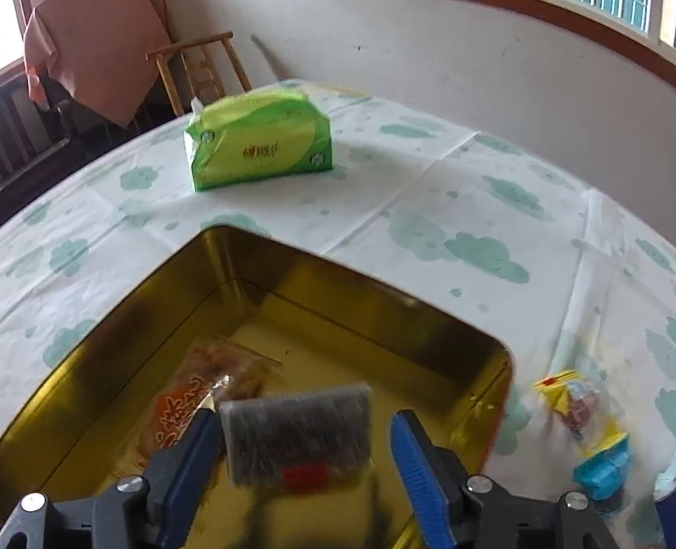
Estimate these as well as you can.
* **deeper of point x=480, y=119 and point x=187, y=83:** Point x=187, y=83
* **depth of point x=249, y=359:** 17.0 centimetres
* **point x=171, y=93 z distance from camera:** 123.1 centimetres
* **measured depth of point x=110, y=478:** 12.8 centimetres
* **more distant: point x=453, y=286 or point x=13, y=202:** Point x=13, y=202
* **real distance point x=249, y=359 to point x=453, y=286:** 14.0 centimetres
